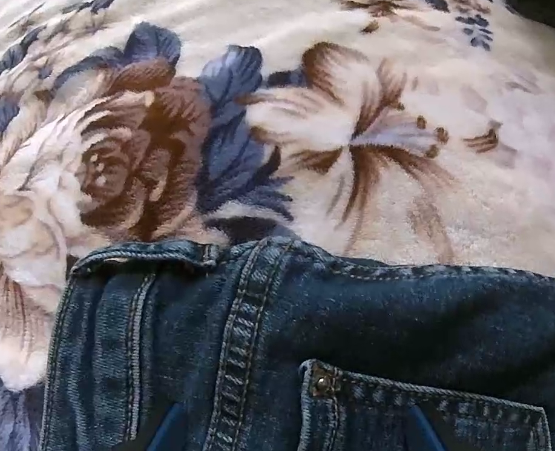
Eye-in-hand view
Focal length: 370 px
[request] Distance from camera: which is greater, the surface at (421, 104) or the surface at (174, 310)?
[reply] the surface at (421, 104)
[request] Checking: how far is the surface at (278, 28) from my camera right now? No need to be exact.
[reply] about 22 centimetres
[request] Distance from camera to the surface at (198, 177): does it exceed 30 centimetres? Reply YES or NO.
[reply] NO
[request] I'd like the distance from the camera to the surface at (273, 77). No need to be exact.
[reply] about 20 centimetres
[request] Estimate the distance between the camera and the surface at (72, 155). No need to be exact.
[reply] about 19 centimetres
